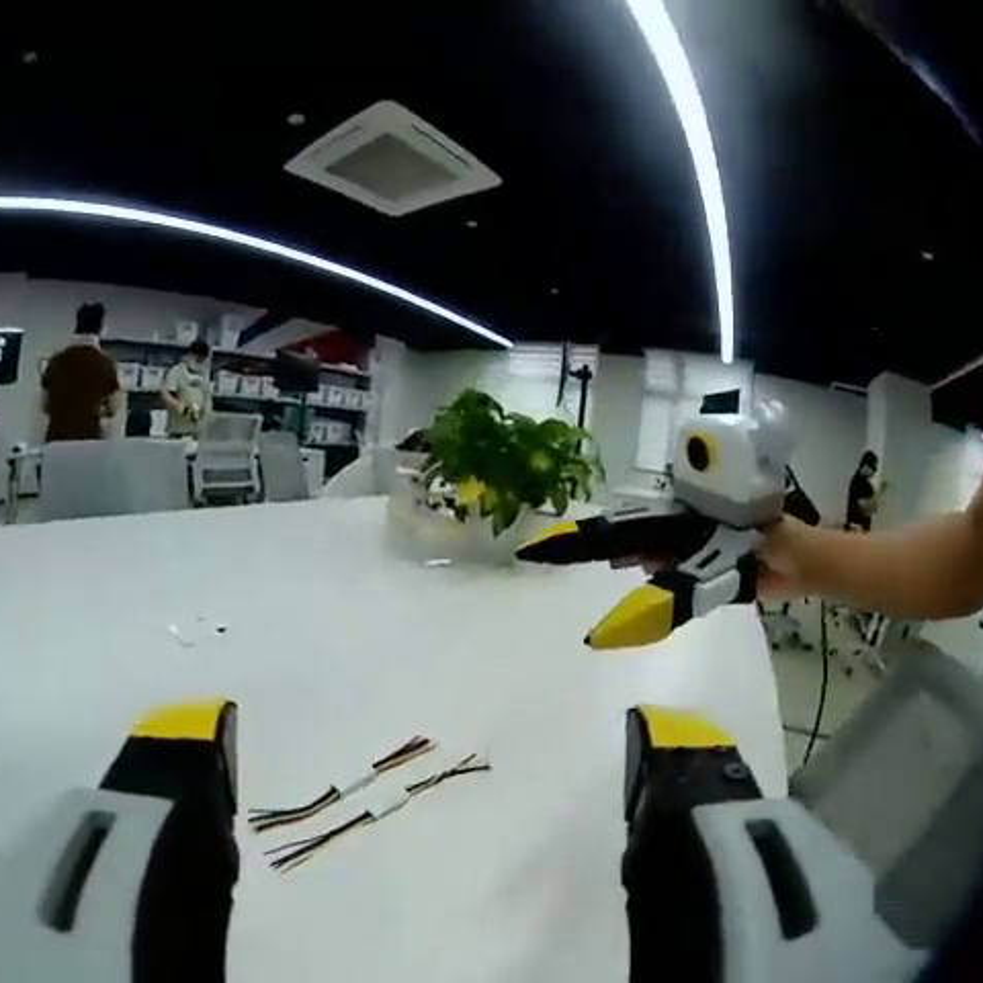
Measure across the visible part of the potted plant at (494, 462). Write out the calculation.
Physical size: about 27.6 cm
Edges: (448, 404), (534, 513)
Apparent size = sqrt((534 - 448)^2 + (513 - 404)^2) = 139 px
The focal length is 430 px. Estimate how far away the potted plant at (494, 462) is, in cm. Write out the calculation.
Distance = focal length * physical size / apparent size = 430 * 27.6 / 139 = 85.4 cm
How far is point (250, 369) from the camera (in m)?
5.250
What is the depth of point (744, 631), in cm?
57.6
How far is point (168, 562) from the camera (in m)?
0.601
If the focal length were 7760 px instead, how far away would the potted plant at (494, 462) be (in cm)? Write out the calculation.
Distance = focal length * physical size / apparent size = 7760 * 27.6 / 139 = 1540.8 cm
